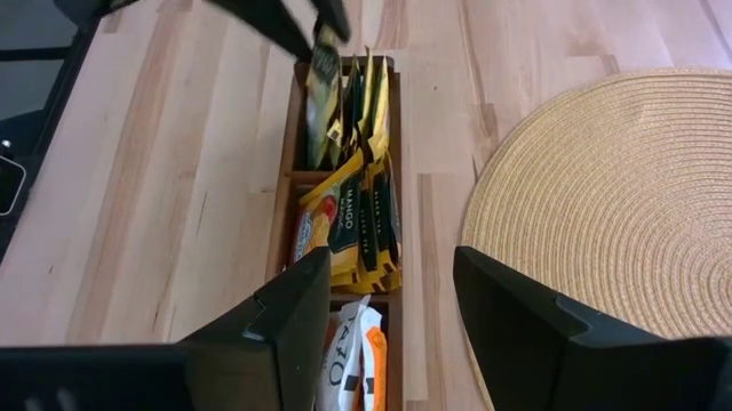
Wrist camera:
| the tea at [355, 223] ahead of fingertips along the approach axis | 0.077 meters. |
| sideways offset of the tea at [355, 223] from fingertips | 0.015 meters to the left. |
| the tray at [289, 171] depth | 0.226 meters. |
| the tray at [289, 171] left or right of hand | Left. |
